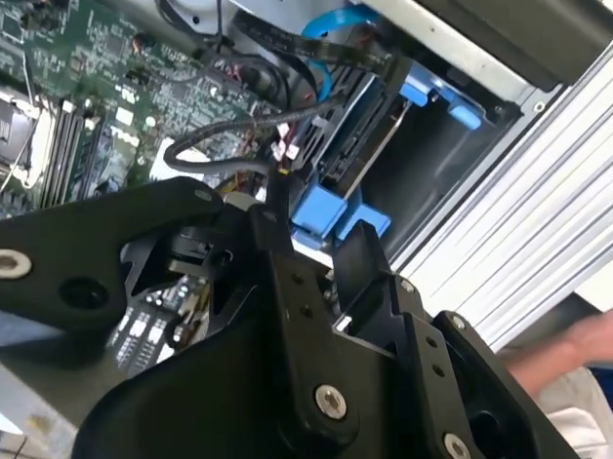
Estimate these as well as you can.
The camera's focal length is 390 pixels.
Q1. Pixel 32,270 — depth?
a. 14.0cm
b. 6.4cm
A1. b.

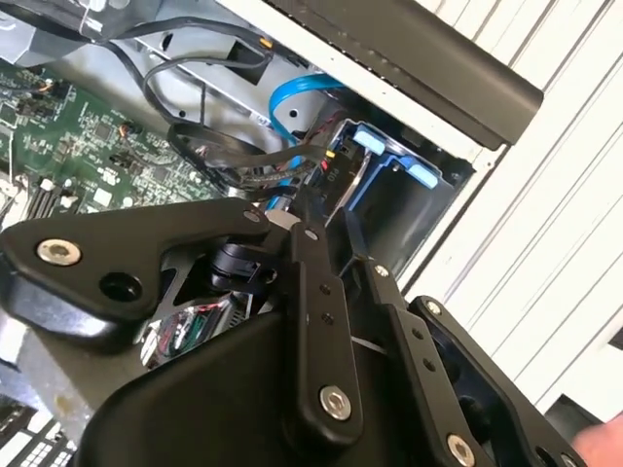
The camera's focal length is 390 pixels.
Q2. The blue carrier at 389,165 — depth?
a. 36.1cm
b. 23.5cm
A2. b.

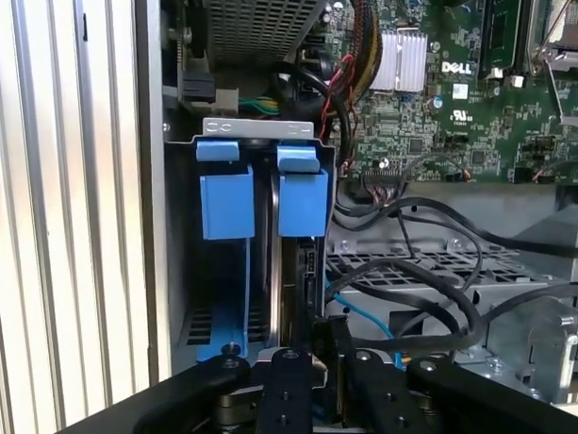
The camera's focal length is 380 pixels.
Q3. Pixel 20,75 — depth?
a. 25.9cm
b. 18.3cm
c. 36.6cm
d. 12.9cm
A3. a.

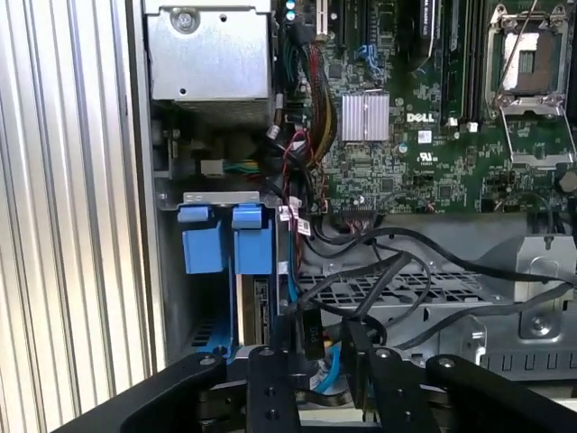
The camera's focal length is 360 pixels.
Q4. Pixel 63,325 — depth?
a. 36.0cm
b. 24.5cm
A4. a.

